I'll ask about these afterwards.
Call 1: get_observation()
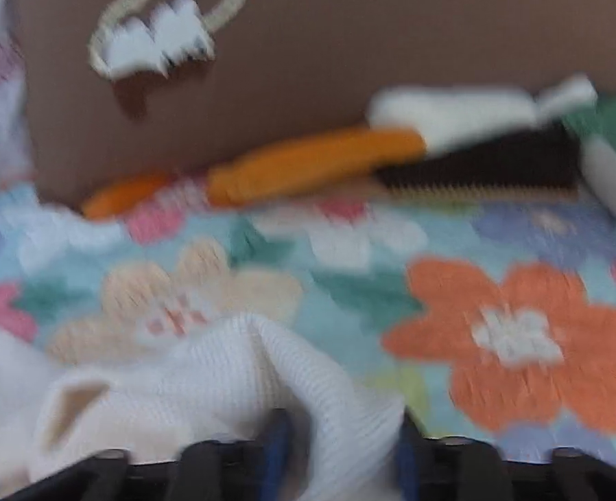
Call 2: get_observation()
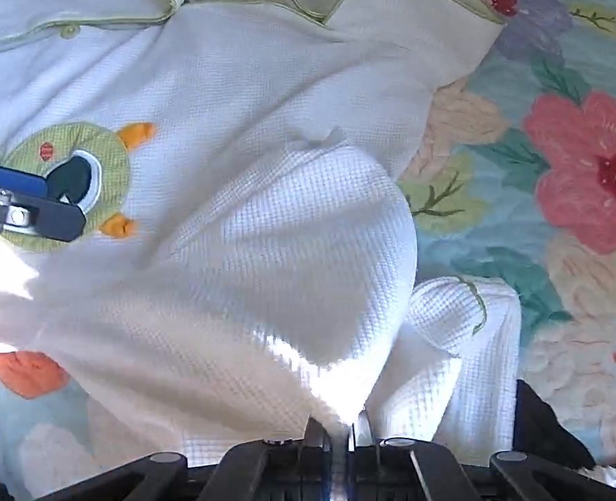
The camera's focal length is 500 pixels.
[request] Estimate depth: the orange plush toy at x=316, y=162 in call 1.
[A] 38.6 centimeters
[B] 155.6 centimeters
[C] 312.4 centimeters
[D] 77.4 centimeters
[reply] [A] 38.6 centimeters
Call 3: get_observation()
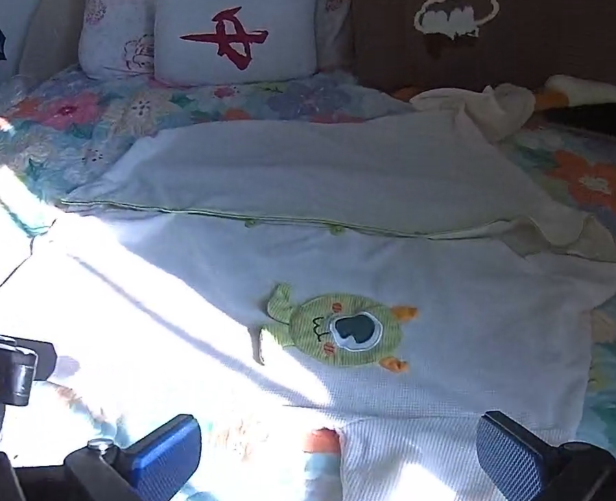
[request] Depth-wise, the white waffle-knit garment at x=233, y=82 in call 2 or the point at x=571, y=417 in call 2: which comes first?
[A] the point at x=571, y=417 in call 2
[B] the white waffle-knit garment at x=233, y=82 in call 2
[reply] [A] the point at x=571, y=417 in call 2
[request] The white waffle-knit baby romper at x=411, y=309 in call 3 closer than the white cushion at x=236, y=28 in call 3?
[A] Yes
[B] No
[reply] [A] Yes
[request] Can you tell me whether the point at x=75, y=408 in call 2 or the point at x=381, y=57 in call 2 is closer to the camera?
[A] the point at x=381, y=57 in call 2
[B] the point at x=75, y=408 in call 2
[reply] [B] the point at x=75, y=408 in call 2
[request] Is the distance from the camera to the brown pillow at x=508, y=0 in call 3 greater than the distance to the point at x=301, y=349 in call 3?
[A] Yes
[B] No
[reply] [A] Yes
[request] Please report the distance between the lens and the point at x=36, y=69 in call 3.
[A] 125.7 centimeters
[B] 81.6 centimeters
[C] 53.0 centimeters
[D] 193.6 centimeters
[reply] [A] 125.7 centimeters
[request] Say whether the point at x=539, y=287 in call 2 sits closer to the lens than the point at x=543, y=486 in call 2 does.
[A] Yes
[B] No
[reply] [B] No
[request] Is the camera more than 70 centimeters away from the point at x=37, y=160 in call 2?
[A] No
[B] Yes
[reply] [A] No
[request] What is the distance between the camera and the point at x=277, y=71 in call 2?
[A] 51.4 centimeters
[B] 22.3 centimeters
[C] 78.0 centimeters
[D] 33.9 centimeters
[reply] [D] 33.9 centimeters
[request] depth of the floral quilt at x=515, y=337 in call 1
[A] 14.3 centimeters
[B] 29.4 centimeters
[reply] [B] 29.4 centimeters
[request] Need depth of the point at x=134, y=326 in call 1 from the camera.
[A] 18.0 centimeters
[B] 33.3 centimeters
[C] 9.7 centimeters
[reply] [B] 33.3 centimeters
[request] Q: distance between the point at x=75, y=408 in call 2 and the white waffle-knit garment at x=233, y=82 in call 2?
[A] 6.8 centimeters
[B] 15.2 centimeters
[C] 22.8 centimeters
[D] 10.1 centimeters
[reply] [C] 22.8 centimeters
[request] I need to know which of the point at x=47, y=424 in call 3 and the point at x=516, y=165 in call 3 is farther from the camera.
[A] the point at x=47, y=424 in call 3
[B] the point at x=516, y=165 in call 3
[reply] [B] the point at x=516, y=165 in call 3
